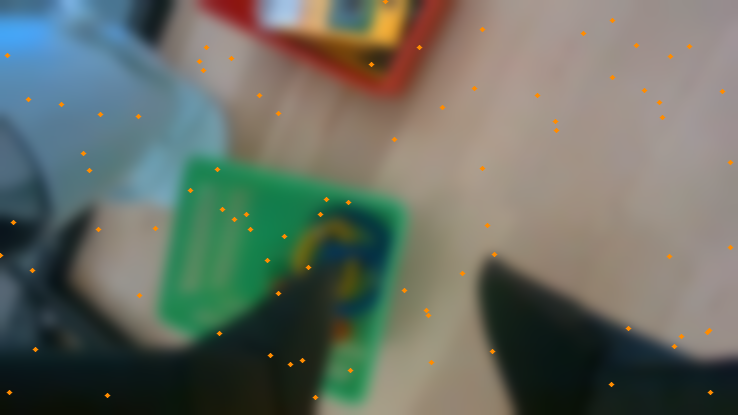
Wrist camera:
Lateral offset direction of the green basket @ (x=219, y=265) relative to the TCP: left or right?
Left

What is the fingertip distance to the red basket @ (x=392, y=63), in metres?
0.146 metres

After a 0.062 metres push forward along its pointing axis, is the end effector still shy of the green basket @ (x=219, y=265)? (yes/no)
Yes

